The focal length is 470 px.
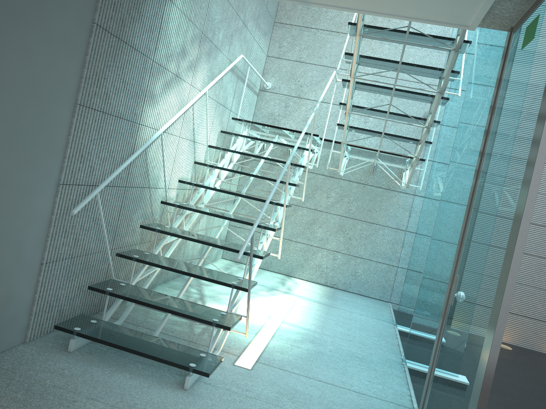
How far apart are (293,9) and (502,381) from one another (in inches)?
168

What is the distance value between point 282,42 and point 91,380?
4.30 meters

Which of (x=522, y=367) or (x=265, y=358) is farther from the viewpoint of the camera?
(x=522, y=367)

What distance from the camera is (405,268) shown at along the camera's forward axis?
14.4 feet

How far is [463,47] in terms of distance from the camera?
324 centimetres

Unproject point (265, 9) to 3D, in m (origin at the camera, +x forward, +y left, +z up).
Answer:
(5.03, 0.08, 1.90)

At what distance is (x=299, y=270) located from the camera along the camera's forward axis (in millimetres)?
5375

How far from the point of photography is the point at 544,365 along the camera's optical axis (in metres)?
4.30

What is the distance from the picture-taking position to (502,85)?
225cm

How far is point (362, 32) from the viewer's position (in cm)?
326

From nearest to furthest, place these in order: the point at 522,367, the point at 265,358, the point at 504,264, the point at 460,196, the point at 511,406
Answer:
the point at 504,264
the point at 460,196
the point at 265,358
the point at 511,406
the point at 522,367

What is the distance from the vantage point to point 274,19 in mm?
5486

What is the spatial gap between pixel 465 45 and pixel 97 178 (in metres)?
2.52

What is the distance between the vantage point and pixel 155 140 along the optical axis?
322 centimetres

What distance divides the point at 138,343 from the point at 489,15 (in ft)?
7.66

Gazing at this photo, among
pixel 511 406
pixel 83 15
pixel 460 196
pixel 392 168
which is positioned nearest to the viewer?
pixel 83 15

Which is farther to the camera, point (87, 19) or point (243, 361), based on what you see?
point (243, 361)

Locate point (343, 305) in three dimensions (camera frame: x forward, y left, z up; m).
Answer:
(4.58, -0.68, -1.14)

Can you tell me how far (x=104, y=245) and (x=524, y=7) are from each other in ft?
8.36

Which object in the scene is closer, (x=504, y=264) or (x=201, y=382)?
(x=504, y=264)

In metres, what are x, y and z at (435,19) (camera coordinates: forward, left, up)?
(2.32, -0.80, 0.83)

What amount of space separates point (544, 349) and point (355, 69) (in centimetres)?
350

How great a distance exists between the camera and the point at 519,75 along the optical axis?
1985 mm
